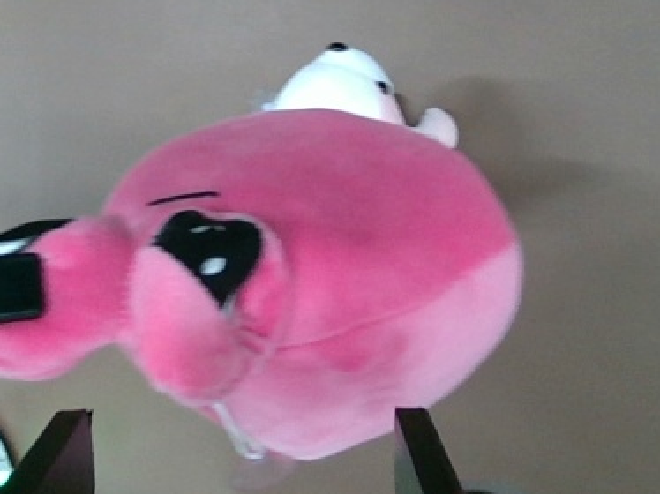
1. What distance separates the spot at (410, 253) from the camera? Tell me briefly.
20.3 centimeters or so.
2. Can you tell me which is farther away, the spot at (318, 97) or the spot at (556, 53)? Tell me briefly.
The spot at (556, 53), by depth.
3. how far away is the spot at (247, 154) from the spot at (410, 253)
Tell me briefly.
Around 5.7 centimeters.
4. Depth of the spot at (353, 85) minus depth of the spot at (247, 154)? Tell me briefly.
Just about 25.8 centimeters.
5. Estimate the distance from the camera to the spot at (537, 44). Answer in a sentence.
The camera is 53.8 centimeters from the spot at (537, 44).
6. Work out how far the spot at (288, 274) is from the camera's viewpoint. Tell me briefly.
Roughly 18.6 centimeters.
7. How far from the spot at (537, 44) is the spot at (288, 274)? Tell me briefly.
Roughly 42.7 centimeters in a straight line.
